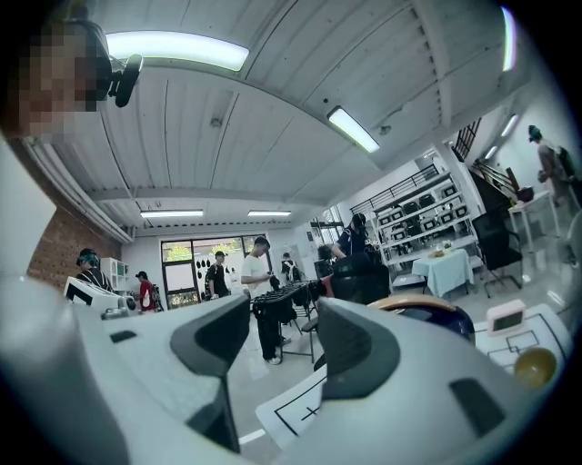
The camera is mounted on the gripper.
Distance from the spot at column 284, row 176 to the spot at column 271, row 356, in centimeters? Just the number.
296.7
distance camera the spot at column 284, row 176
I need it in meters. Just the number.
2.621
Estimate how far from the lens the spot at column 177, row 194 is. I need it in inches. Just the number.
79.9
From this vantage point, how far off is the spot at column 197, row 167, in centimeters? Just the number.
181.0
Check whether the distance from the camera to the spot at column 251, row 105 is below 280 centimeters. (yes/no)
Yes
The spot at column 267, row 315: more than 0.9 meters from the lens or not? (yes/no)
Yes
